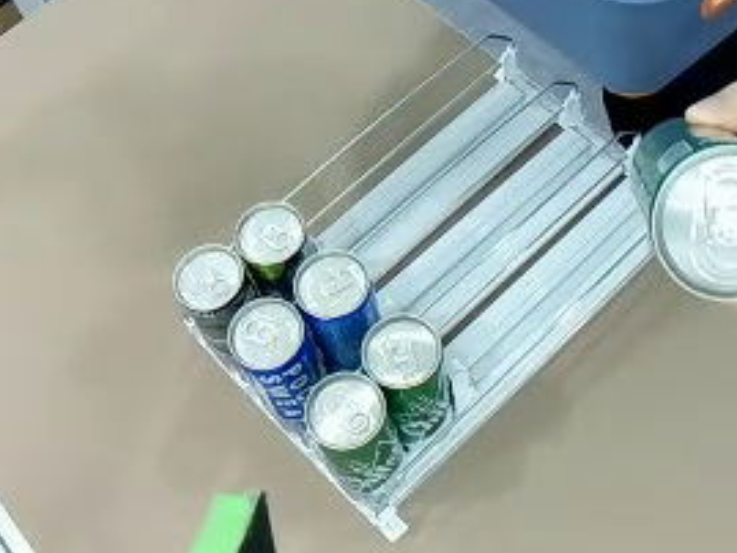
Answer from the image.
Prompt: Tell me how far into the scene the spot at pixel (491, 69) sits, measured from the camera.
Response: The camera is 0.897 meters from the spot at pixel (491, 69).

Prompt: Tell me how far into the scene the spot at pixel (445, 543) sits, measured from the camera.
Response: The camera is 0.708 meters from the spot at pixel (445, 543).

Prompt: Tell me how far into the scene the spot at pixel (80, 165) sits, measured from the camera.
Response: The camera is 0.918 meters from the spot at pixel (80, 165).

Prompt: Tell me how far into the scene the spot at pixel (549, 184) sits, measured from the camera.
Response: The camera is 0.828 meters from the spot at pixel (549, 184).

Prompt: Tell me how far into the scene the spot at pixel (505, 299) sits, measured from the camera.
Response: The camera is 0.783 meters from the spot at pixel (505, 299).

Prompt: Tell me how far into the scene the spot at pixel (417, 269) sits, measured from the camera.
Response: The camera is 0.807 meters from the spot at pixel (417, 269).

